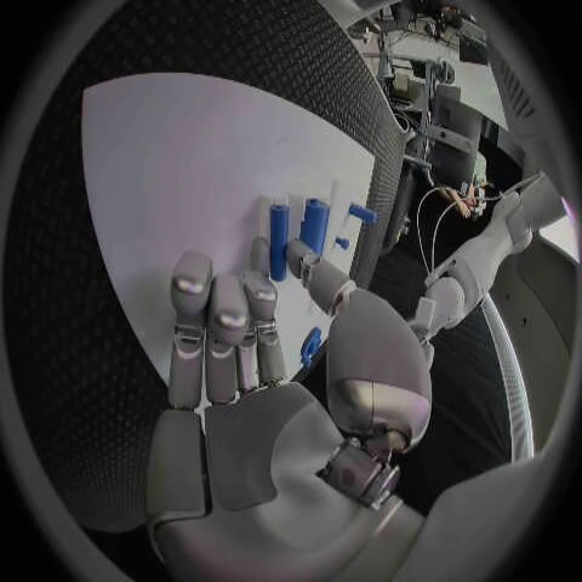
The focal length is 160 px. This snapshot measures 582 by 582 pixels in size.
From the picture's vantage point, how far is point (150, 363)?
0.321 feet

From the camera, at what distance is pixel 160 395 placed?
0.112 m

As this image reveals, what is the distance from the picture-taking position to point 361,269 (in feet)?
1.553

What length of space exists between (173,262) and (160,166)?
0.048m

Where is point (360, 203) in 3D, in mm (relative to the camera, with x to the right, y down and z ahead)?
(138, -130, 268)

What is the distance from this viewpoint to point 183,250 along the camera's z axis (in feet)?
0.301

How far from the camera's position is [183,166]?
7.1 cm

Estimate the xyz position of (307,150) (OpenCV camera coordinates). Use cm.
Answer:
(1.9, -10.6, 13.2)

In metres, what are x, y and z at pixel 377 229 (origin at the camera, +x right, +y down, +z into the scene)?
(0.290, -0.155, 0.459)

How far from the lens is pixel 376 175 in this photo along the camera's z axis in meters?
0.293

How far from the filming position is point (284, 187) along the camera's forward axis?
0.431 ft

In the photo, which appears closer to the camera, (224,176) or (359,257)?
(224,176)

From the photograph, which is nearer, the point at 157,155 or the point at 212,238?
the point at 157,155

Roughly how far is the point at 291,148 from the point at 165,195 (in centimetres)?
10.3

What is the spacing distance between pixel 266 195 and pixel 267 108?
0.182 ft

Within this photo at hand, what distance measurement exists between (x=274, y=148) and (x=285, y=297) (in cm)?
13.4

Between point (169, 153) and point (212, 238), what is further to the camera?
point (212, 238)

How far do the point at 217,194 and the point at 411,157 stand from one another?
1.321m

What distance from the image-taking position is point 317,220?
13.8 cm

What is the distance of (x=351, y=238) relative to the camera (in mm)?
288

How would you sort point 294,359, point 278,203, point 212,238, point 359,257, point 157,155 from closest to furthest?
point 157,155 → point 212,238 → point 278,203 → point 294,359 → point 359,257

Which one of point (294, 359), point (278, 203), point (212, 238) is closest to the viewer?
point (212, 238)

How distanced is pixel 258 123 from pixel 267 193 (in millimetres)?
45
